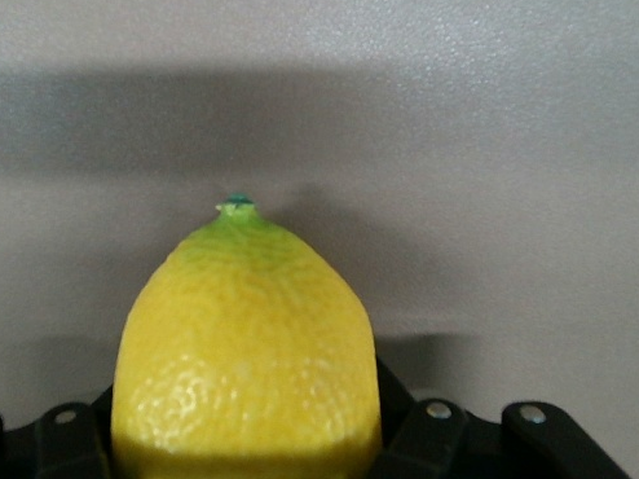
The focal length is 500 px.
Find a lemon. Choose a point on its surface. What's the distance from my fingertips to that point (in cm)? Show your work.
Where the fingertips would meet: pixel (263, 354), depth ~ 16.4 cm
Lemon: pixel (246, 369), depth ~ 9.1 cm
Forward = object depth - fingertip depth = 9.1 - 16.4 = -7.3 cm
Right of the fingertips ~ 0.2 cm
Down from the fingertips ~ -2.4 cm
Total distance = sqrt(forward**2 + right**2 + down**2) = sqrt((-7.3)**2 + 0.2**2 + (-2.4)**2) = 7.7 cm
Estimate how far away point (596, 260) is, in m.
0.14
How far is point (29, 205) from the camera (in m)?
0.14
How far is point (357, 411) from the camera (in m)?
0.10
